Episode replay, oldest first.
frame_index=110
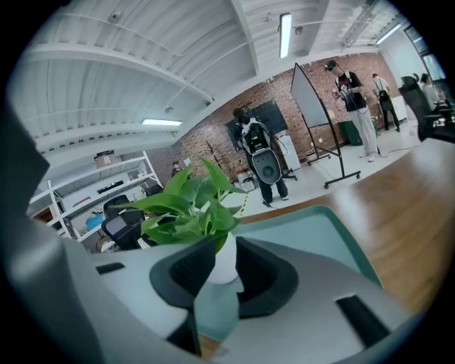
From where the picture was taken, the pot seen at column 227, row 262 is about 20 cm away.
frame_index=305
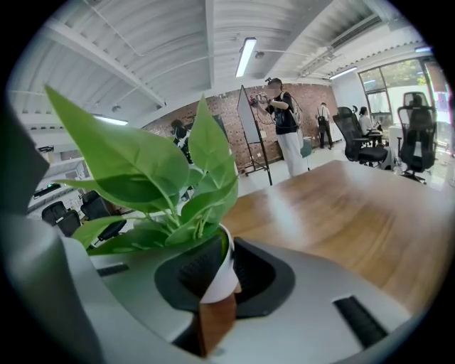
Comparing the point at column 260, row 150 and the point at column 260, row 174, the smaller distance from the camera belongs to the point at column 260, row 174.
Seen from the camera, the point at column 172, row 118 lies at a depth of 274 cm.
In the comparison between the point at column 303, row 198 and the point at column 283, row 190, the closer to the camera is the point at column 303, row 198.
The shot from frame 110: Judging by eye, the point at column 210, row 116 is 308 cm from the camera.
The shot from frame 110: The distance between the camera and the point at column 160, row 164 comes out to 452 cm.
